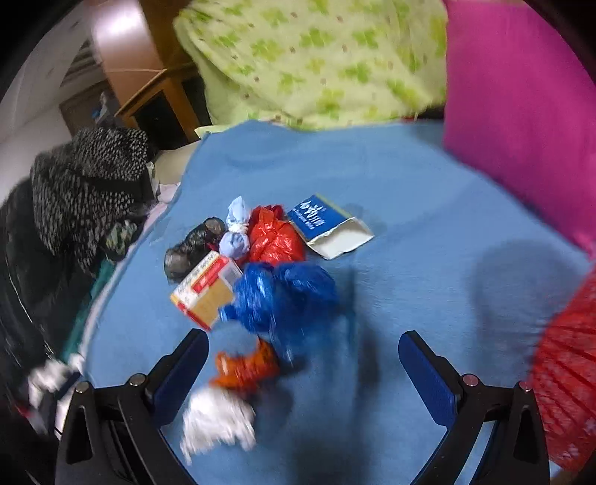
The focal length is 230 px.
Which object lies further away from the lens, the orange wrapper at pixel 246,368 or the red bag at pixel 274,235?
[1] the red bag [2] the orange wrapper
1

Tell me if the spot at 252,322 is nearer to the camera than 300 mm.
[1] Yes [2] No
1

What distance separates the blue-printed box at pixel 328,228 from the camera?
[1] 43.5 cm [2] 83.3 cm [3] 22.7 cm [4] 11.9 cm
3

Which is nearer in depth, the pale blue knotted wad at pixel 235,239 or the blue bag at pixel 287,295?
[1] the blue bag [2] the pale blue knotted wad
1

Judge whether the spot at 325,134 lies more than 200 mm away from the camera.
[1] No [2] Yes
2

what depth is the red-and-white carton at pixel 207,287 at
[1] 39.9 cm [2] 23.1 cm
2

